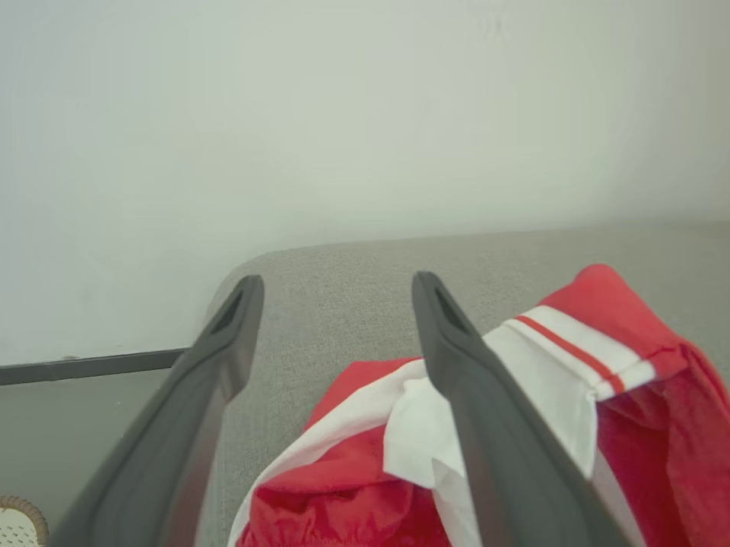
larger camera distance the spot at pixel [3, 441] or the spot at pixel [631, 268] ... spot at pixel [3, 441]
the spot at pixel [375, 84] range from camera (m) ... 0.45
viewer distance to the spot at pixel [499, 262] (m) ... 0.40
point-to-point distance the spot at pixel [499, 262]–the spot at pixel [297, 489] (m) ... 0.31
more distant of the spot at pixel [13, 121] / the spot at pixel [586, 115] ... spot at pixel [586, 115]
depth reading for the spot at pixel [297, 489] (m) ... 0.16
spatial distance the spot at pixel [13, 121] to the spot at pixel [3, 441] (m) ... 0.47
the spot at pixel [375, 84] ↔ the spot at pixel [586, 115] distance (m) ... 0.31
